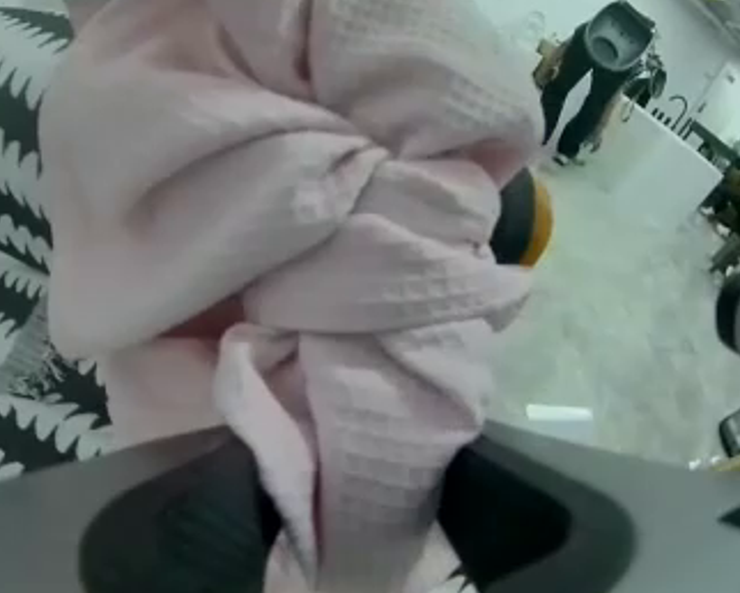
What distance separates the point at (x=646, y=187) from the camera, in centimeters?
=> I'd say 192.1 centimeters.
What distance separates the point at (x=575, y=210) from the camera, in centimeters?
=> I'd say 167.6 centimeters.
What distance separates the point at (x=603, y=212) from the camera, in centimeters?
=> I'd say 181.5 centimeters.
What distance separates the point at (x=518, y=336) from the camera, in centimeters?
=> I'd say 94.6 centimeters.
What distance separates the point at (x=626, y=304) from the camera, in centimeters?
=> I'd say 124.3 centimeters.
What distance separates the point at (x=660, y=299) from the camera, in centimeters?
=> I'd say 137.8 centimeters.
